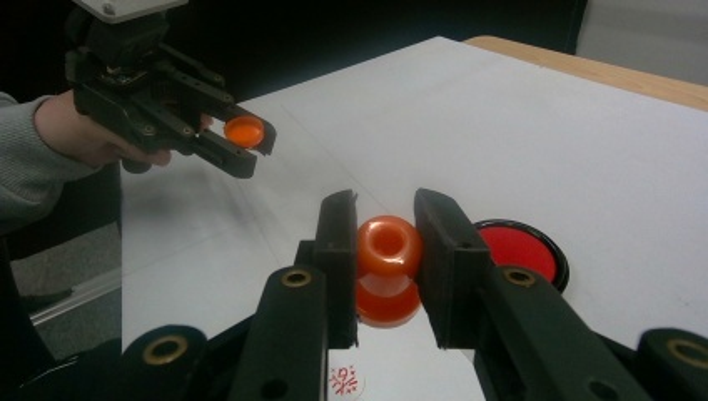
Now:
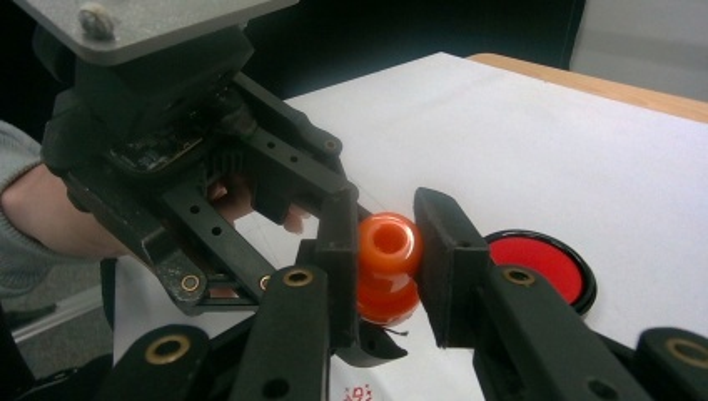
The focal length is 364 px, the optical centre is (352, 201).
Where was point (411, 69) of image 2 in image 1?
[408, 55]
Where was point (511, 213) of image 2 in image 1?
[496, 201]
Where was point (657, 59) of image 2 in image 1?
[668, 34]
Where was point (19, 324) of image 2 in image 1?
[37, 308]
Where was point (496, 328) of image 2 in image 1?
on the gripper
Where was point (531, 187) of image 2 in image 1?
[518, 176]
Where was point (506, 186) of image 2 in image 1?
[493, 175]
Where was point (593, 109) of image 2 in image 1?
[586, 95]
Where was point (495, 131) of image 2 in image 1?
[486, 119]
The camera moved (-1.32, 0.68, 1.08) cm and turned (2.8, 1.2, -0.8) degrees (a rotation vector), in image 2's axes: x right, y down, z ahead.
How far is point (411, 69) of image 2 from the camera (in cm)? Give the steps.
Same point in image 1: (408, 55)
Lens distortion: small
Corrected for the turn = (408, 55) rotated by (-2.8, -1.2, 0.8) degrees = (401, 76)
Disparity in x = 401 − 411 = -10 px
Pixels from centre = 401 − 352 = 49 px
Depth = (focal length × move right − pixels from centre × move ahead) ÷ disparity = (364 × (-1.32) − 49 × 1.08) ÷ (-10) = (-480.48 − 52.92) ÷ (-10) = -533.4 ÷ (-10) = 53.3 cm
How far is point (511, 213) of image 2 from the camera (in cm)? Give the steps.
Same point in image 1: (496, 201)
Lens distortion: small
Corrected for the turn = (496, 201) rotated by (-2.8, -1.2, 0.8) degrees = (487, 221)
Disparity in x = 487 − 511 = -24 px
Pixels from centre = 487 − 352 = 135 px
Depth = (focal length × move right − pixels from centre × move ahead) ÷ disparity = (364 × (-1.32) − 135 × 1.08) ÷ (-24) = (-480.48 − 145.8) ÷ (-24) = -626.28 ÷ (-24) = 26.1 cm
